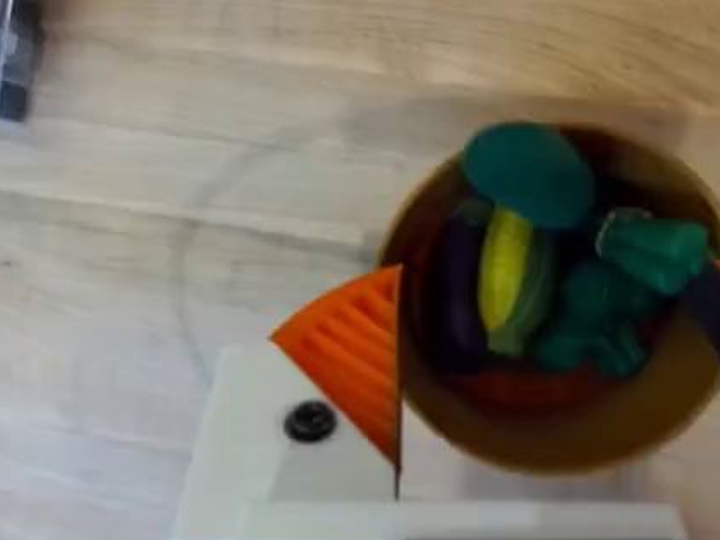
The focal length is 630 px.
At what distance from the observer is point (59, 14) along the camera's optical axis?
1.036ft

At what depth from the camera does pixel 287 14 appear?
28.8 cm

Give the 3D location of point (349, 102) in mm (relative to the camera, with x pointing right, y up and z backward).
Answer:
(-4, 76, -287)

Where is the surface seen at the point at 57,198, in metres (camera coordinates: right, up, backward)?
(-0.151, 0.035, -0.322)

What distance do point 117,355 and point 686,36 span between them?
30.1cm

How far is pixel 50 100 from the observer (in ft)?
1.047

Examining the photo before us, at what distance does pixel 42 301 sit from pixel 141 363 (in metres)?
0.062

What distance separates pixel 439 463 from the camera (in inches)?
11.75

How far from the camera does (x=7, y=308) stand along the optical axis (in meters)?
0.334

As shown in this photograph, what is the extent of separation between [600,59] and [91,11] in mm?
237

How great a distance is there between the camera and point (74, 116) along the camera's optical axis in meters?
0.316

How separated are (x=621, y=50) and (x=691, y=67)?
2.9 centimetres

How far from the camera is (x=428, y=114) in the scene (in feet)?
0.921

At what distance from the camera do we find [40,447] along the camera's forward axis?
0.337 m

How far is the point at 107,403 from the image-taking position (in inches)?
12.87

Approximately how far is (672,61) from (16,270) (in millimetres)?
326

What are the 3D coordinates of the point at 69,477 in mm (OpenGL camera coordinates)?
(-153, -109, -335)

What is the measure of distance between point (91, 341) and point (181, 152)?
0.108 m
